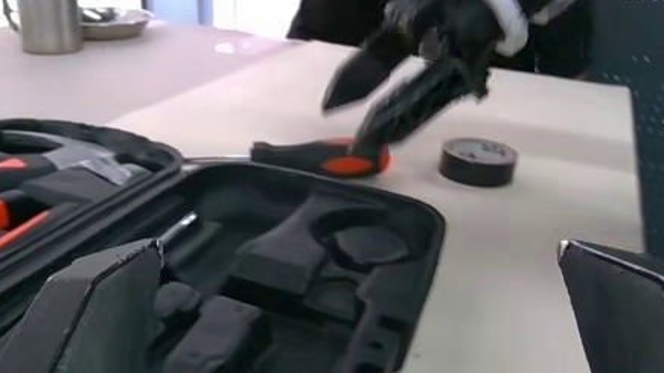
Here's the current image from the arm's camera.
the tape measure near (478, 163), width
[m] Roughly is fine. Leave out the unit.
0.05
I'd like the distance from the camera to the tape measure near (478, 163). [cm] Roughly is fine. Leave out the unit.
38
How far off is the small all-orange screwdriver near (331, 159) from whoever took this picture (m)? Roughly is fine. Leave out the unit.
0.38
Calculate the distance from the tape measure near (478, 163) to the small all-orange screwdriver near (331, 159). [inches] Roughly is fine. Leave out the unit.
4
